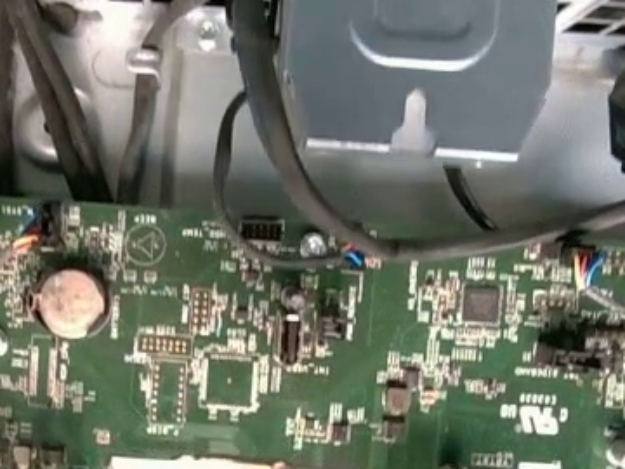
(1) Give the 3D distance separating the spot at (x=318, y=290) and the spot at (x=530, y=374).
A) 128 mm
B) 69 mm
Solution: B
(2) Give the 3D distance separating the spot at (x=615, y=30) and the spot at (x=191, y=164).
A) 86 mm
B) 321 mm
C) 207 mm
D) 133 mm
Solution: D
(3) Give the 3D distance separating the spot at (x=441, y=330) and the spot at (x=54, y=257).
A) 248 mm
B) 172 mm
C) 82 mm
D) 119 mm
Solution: D
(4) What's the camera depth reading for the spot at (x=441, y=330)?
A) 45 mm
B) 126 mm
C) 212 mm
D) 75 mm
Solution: C
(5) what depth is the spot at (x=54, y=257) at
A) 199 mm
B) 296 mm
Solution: A
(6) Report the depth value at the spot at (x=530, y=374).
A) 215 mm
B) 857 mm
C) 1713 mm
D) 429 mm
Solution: A
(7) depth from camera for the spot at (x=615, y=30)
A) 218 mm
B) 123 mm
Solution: A
